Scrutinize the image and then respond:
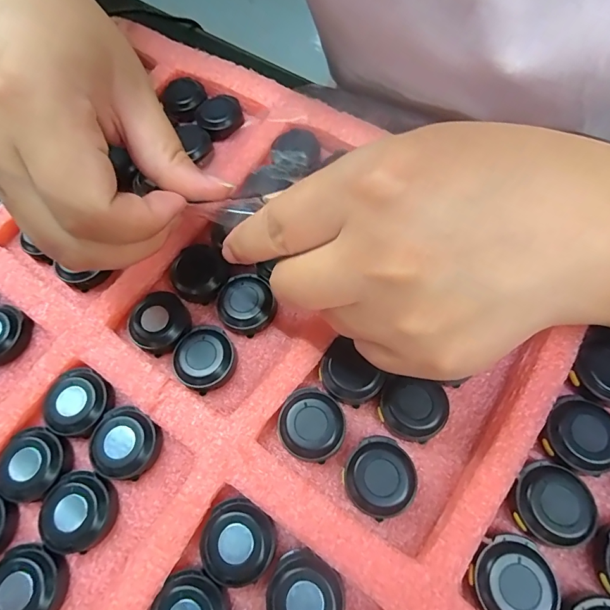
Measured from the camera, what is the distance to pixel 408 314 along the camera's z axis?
122mm

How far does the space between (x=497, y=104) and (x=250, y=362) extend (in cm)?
17.4

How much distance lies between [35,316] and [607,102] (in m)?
0.284

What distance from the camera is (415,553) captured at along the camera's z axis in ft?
0.537

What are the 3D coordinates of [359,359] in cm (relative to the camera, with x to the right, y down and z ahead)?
(2.5, 2.5, 18.7)

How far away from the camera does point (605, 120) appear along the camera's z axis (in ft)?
0.602

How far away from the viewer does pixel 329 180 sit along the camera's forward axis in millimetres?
123

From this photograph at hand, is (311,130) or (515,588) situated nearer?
(515,588)

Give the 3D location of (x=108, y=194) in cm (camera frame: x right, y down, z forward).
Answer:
(-6.6, -3.7, 13.6)

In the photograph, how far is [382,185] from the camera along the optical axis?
4.30 inches

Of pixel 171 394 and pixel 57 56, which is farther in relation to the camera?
pixel 171 394

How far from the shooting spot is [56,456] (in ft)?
0.591

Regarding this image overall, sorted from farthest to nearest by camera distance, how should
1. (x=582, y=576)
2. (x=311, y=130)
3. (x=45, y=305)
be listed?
(x=311, y=130), (x=45, y=305), (x=582, y=576)

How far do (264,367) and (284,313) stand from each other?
31mm

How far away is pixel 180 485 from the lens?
181 millimetres

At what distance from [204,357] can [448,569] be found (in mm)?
132

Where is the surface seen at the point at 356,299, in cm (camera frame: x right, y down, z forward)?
(1.6, -0.2, 12.8)

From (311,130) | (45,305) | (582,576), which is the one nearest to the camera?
(582,576)

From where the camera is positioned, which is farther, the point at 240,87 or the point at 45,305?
the point at 240,87

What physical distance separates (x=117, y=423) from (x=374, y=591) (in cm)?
12.6

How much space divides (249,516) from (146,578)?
1.77 inches

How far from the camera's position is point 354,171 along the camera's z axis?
0.115 metres

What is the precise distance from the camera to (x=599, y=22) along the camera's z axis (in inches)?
6.25
